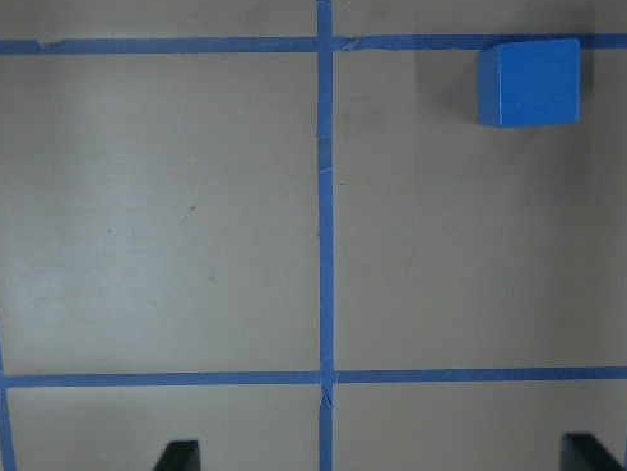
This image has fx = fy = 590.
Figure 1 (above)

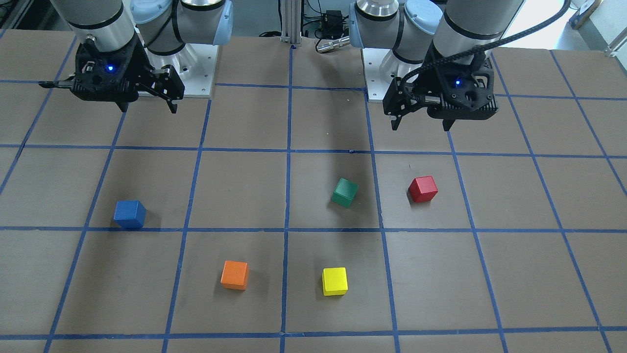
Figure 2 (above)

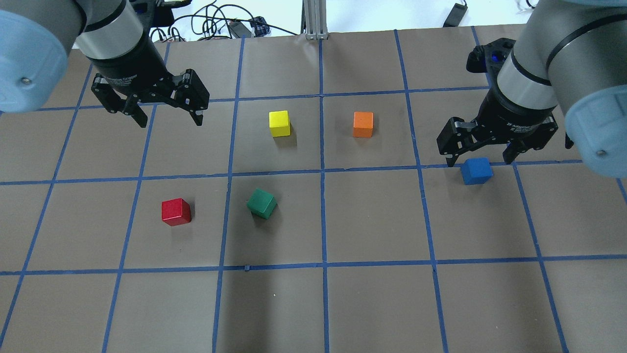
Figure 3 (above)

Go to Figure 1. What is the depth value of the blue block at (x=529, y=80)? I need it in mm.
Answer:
~354 mm
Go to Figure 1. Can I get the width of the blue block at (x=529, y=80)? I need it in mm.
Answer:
~66 mm
